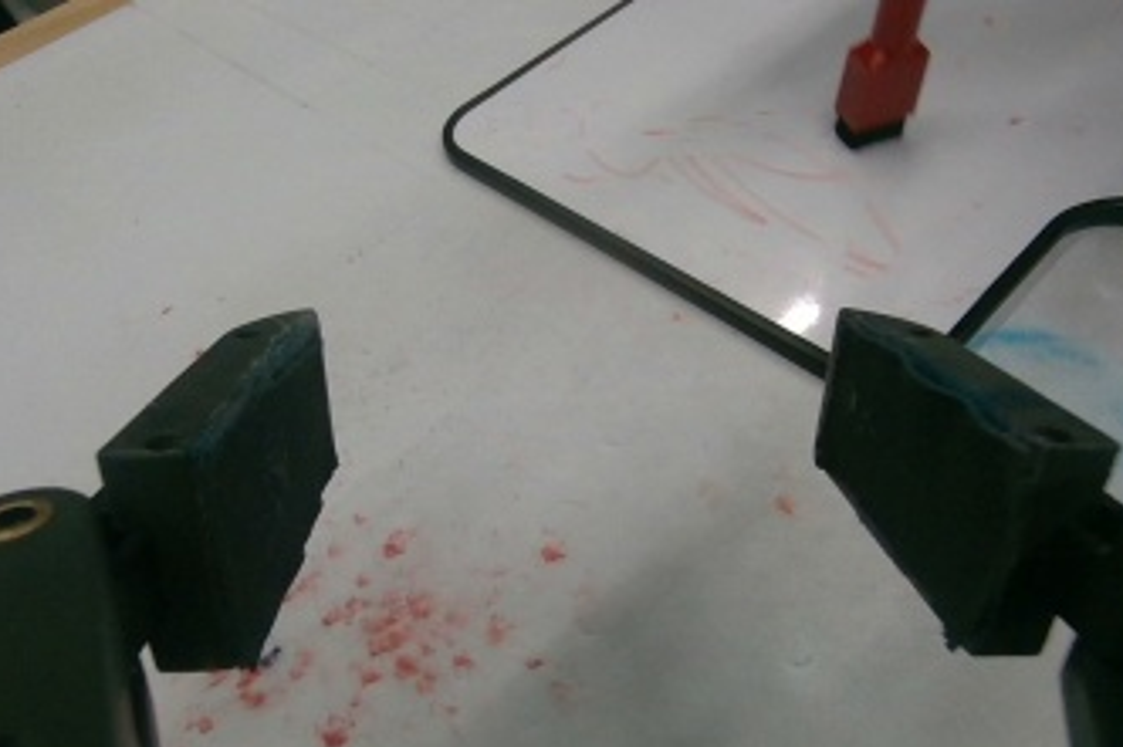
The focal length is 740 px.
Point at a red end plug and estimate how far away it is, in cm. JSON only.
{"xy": [887, 59], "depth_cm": 17.6}
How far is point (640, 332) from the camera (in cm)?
17.1
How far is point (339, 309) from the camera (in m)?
0.192
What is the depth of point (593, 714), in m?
0.124
